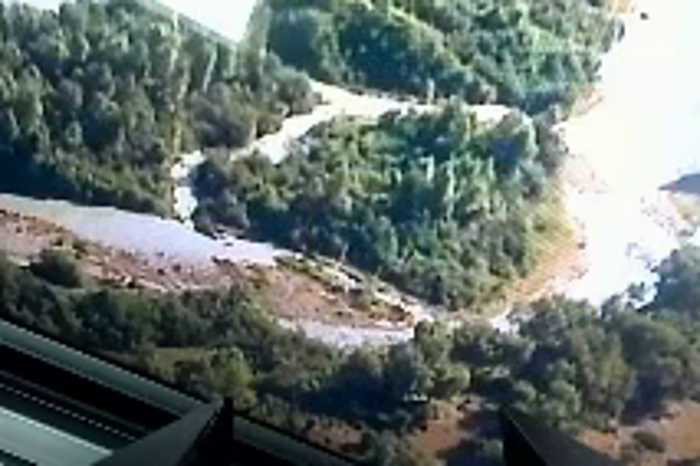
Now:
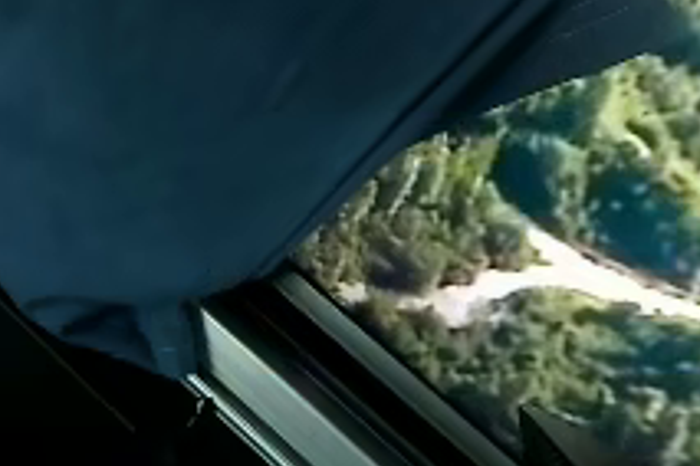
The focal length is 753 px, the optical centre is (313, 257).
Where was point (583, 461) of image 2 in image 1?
on the gripper
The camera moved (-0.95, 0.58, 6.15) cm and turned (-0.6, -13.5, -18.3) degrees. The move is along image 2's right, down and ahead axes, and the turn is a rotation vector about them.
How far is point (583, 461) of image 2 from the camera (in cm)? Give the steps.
Same point in image 1: it moves with the camera, so can't triangulate
Estimated depth: about 15.2 cm
